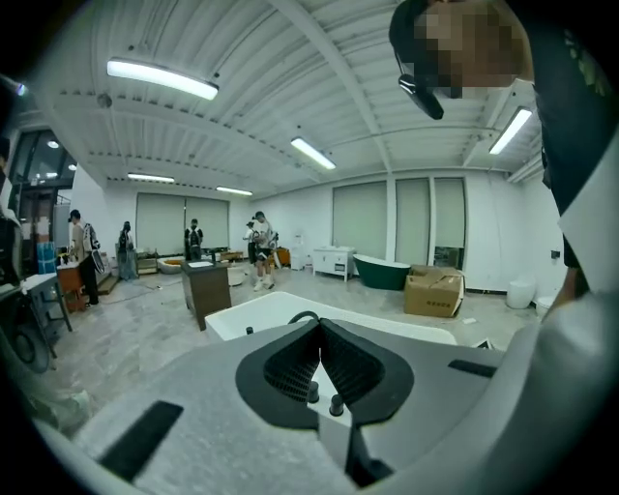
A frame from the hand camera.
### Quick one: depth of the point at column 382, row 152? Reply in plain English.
I'd say 2.27 meters.

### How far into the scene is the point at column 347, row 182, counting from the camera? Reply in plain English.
The camera is 3.80 meters from the point at column 347, row 182.

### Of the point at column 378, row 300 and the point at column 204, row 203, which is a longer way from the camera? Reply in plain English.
That would be the point at column 204, row 203.

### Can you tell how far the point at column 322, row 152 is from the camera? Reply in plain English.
About 2.65 meters.

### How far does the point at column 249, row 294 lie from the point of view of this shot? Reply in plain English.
About 2.55 meters from the camera.

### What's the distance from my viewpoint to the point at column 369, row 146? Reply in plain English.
About 2.39 meters.

